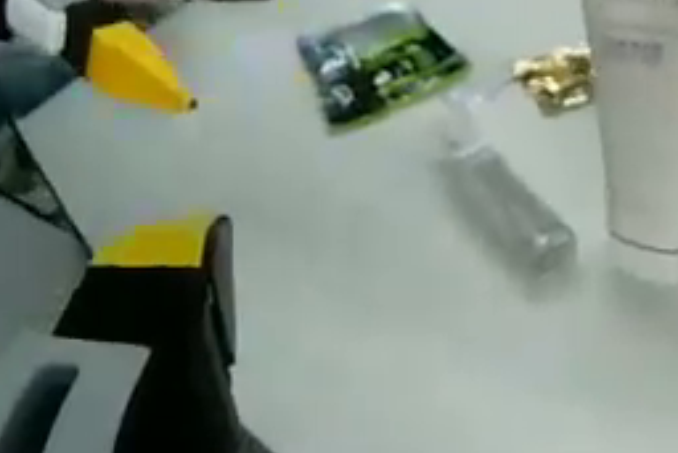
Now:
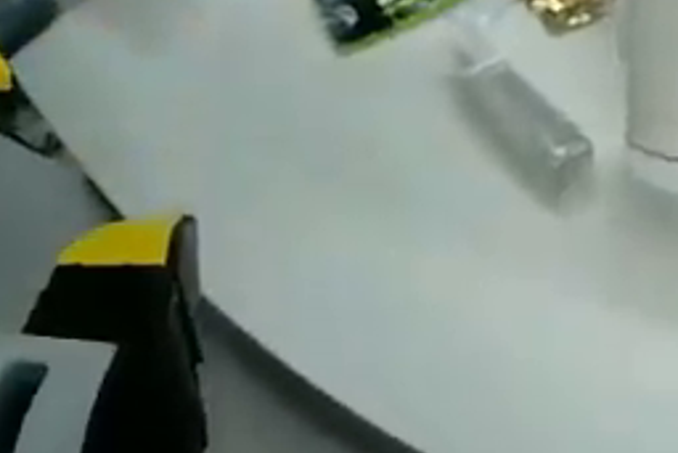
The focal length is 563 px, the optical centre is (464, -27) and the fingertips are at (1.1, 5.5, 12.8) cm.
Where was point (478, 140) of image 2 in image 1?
[466, 226]
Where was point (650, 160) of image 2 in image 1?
[632, 251]
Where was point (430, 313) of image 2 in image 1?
[402, 401]
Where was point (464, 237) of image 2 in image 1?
[442, 325]
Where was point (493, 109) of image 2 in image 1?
[479, 196]
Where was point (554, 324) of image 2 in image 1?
[525, 418]
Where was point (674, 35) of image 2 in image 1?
[644, 127]
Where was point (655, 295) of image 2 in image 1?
[634, 390]
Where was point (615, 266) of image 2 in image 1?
[595, 361]
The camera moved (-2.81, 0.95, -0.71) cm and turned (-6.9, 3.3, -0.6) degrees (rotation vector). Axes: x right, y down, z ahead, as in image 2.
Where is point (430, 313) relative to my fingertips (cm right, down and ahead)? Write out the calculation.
In image 1: (402, 401)
Lens distortion: too large to triangulate
Estimated depth ≈ 23.3 cm
Right of the camera ≈ -1.6 cm
Down from the camera ≈ 16.3 cm
From the fingertips = (right, down, depth) − fingertips = (-1.6, 16.3, 23.3) − (1.1, 5.5, 12.8) = (-2.7, 10.8, 10.5) cm
Would closing now pinch that exact spot? no
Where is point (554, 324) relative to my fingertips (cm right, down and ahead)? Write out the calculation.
In image 1: (525, 418)
Lens distortion: large, but it has little effect on this depth
With the camera's turn undone = (525, 418) rotated by (6.9, -3.3, 0.6) degrees = (485, 316)
Disparity in x = 485 − 554 = -69 px
Pixels from centre = 485 − 464 = 21 px
Depth = (focal length × move right − pixels from centre × move ahead) ÷ disparity = (563 × (-2.81) − 21 × (-0.71)) ÷ (-69) = (-1582.03 − (-14.91)) ÷ (-69) = -1567.12 ÷ (-69) = 22.7 cm
Right of the camera ≈ 4.3 cm
Down from the camera ≈ 16.6 cm
From the fingertips = (right, down, depth) − fingertips = (4.3, 16.6, 22.7) − (1.1, 5.5, 12.8) = (3.2, 11.1, 9.9) cm
Would closing now pinch that exact spot? no
